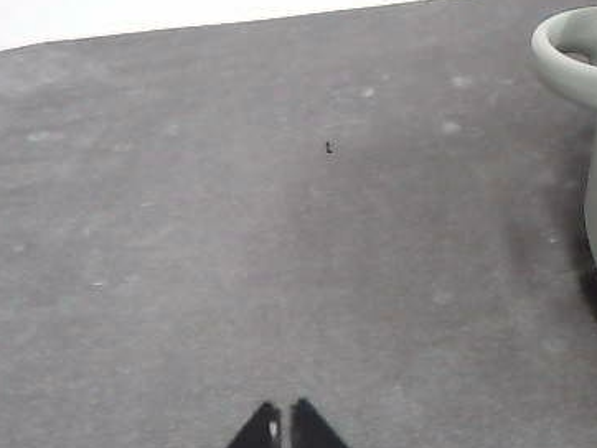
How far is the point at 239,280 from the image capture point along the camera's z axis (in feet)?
1.189

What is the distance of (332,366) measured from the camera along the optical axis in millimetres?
304

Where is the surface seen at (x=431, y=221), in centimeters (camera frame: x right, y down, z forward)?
(6.8, -0.1, 38.6)

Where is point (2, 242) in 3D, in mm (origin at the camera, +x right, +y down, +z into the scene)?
(-166, 11, 420)

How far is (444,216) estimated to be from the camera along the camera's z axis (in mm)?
389

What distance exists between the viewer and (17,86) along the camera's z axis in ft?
2.150

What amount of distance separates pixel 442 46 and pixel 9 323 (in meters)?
0.403

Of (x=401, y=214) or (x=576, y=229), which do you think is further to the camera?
(x=401, y=214)

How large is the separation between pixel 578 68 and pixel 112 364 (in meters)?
0.218

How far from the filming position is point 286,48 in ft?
2.139

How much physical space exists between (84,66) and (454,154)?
380 millimetres

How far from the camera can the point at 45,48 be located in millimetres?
745

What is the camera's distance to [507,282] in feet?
1.104

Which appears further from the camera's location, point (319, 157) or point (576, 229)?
point (319, 157)

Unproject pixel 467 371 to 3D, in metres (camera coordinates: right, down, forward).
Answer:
(0.066, 0.058, 0.291)

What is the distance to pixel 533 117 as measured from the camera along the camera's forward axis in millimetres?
473

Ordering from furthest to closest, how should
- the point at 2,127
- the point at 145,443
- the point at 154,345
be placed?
the point at 2,127
the point at 154,345
the point at 145,443

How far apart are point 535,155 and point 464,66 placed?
0.153 metres

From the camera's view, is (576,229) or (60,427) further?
(576,229)

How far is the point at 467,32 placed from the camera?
0.625 meters

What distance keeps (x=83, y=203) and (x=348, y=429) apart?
246mm

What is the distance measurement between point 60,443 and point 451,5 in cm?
54.9

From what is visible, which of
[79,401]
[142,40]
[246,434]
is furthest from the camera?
[142,40]
